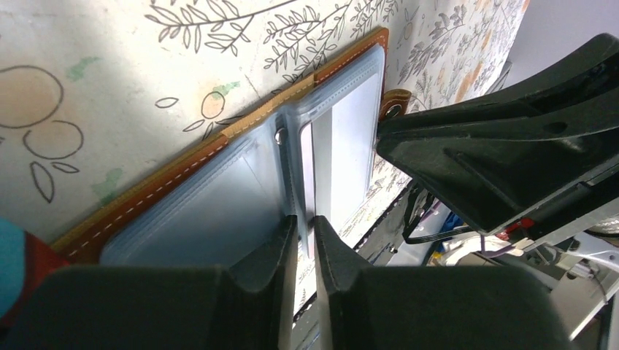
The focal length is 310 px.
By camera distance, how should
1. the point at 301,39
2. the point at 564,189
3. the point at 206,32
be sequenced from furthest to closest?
1. the point at 564,189
2. the point at 301,39
3. the point at 206,32

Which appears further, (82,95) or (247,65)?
(247,65)

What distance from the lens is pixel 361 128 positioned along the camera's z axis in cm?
15.5

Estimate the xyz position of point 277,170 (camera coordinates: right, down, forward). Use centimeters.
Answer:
(-1.3, -0.3, 12.0)

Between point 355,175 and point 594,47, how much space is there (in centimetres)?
13.3

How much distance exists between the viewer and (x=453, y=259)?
85.9 cm

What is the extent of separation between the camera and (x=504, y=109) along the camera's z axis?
0.163 m

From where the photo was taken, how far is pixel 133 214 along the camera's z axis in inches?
3.30

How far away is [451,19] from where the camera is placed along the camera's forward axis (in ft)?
0.731

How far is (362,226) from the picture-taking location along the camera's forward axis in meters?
0.262

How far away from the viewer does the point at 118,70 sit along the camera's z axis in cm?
6.8

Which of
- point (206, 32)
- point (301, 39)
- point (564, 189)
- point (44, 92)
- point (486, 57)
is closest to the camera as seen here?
point (44, 92)

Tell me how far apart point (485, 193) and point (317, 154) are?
103mm

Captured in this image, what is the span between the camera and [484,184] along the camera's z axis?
0.546ft

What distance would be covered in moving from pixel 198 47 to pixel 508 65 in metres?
0.650

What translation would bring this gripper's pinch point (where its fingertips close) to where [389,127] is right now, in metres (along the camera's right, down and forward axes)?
(0.046, -0.047, 0.026)

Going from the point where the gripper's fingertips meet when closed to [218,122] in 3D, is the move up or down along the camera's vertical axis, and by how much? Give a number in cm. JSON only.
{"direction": "up", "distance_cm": 3.6}

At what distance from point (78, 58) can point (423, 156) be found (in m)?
0.148

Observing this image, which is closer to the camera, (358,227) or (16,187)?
(16,187)

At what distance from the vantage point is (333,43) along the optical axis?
0.126 m

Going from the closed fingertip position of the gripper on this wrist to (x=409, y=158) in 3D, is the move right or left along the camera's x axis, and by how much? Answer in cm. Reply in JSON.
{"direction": "right", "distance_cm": 5.5}

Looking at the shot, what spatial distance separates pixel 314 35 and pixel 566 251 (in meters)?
0.371

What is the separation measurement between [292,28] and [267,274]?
7.9 cm

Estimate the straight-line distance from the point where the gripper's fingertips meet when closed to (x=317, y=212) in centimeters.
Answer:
0.6

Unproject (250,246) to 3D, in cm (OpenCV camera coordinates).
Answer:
(-2.4, 2.7, 12.5)

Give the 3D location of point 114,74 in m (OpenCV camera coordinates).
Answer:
(-0.043, -0.023, 0.068)
